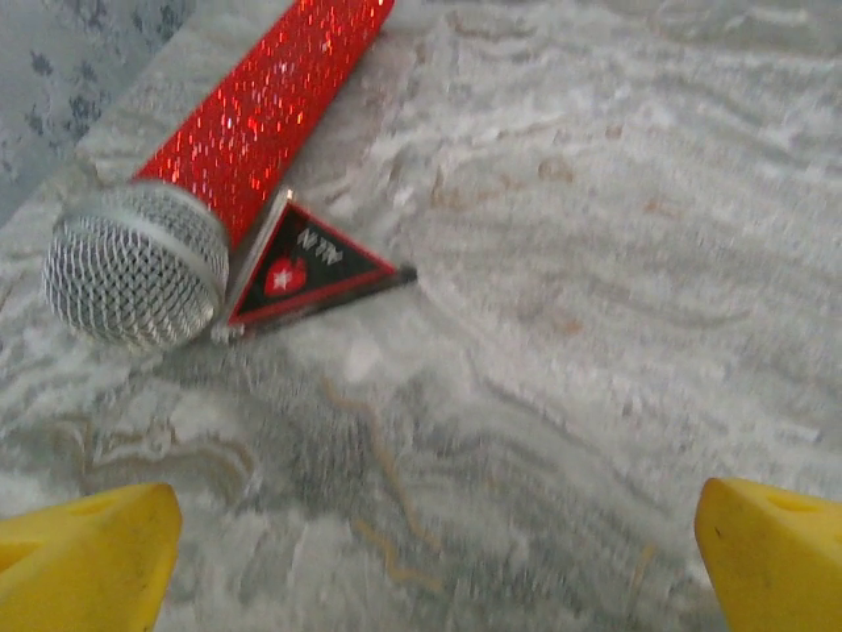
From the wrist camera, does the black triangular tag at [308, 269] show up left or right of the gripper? Left
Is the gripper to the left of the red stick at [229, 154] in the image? Nope
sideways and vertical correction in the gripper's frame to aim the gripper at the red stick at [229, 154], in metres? 0.071 m to the left, 0.046 m up
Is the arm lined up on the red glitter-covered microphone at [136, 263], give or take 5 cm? Nope
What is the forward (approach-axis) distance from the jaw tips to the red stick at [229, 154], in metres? 0.115 m
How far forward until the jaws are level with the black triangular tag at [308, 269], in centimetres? 10.0 cm
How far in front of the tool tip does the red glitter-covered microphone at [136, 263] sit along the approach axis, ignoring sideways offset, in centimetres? 6.6 cm
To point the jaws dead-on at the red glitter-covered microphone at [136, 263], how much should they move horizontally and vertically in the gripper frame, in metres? 0.084 m to the left, 0.023 m up
